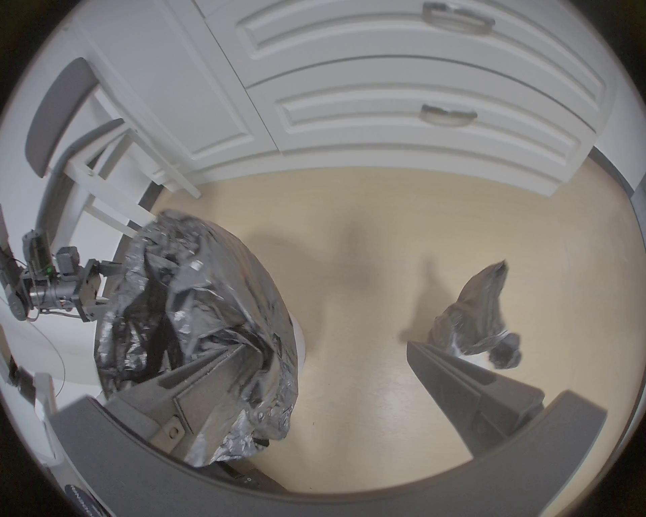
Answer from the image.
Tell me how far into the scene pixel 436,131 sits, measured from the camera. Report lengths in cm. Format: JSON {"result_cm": 27.0}
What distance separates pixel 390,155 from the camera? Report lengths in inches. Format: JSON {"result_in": 14.6}
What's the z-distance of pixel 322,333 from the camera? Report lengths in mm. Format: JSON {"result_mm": 309}
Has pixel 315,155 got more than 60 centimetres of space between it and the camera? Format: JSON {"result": false}
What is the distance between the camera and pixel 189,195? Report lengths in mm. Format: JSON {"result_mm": 648}
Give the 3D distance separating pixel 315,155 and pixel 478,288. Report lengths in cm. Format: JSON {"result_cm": 45.6}
